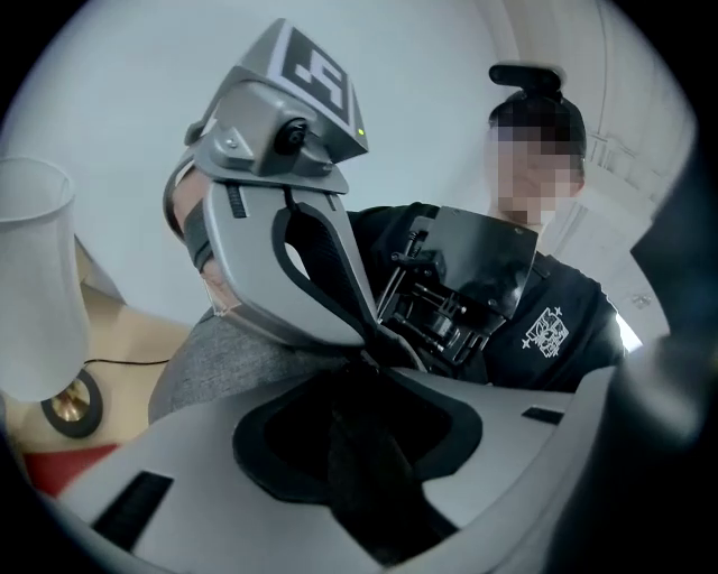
The depth of the spot at pixel (256, 296) is 0.069 meters.
The depth of the spot at pixel (358, 289) is 0.119 meters.
The depth of the spot at pixel (329, 173) is 0.118 meters.
